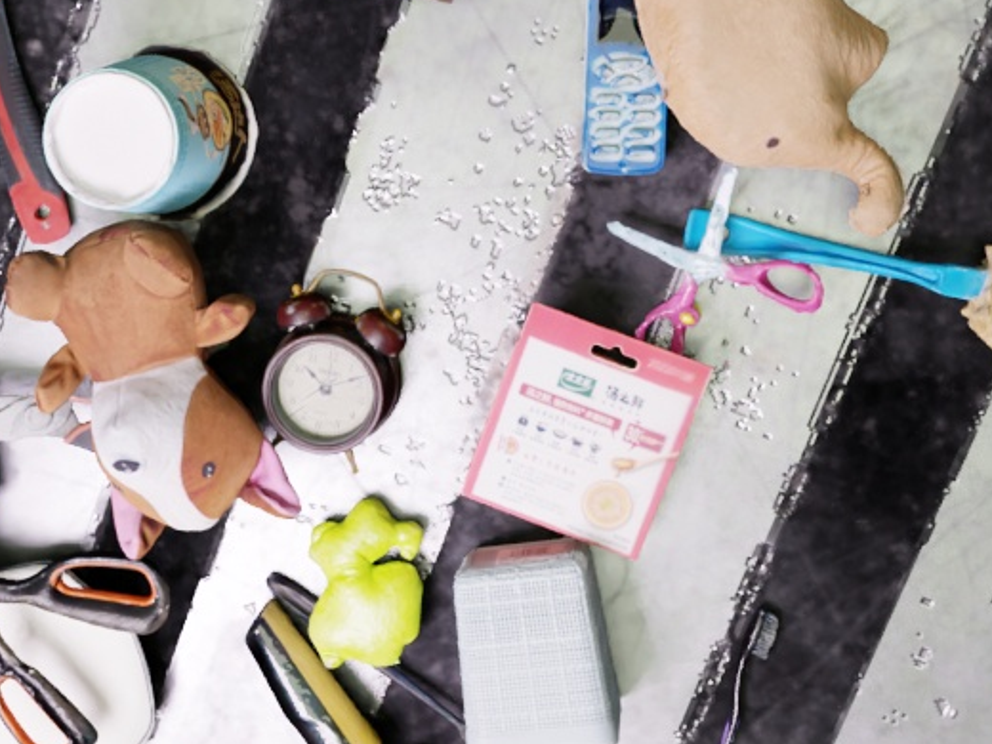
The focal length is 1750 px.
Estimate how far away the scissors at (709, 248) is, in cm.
101.9
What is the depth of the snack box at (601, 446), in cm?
104.6
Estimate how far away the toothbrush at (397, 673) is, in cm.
111.0
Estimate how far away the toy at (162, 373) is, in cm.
102.8
